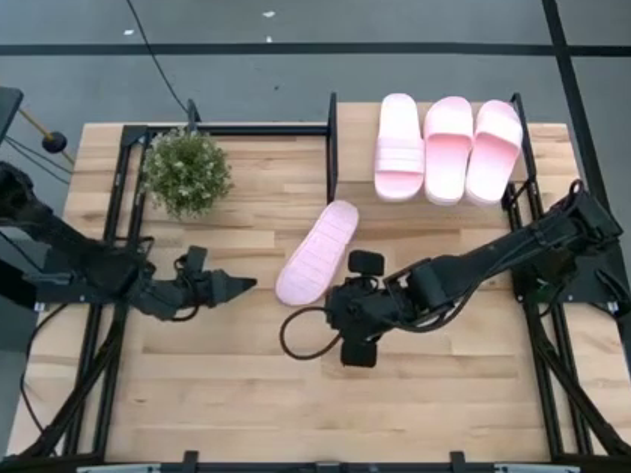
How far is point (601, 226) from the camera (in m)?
0.657
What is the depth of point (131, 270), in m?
0.822
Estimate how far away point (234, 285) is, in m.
0.881
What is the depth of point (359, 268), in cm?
79.2
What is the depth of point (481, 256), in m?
0.643
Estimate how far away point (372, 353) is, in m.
0.770
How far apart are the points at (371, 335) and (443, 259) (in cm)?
14.1
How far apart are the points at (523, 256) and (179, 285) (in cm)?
56.8
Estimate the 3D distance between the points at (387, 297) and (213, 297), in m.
0.307
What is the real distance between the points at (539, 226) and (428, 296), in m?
0.173
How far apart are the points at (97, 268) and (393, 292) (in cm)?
48.3
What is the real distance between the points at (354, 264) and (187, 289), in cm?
30.3
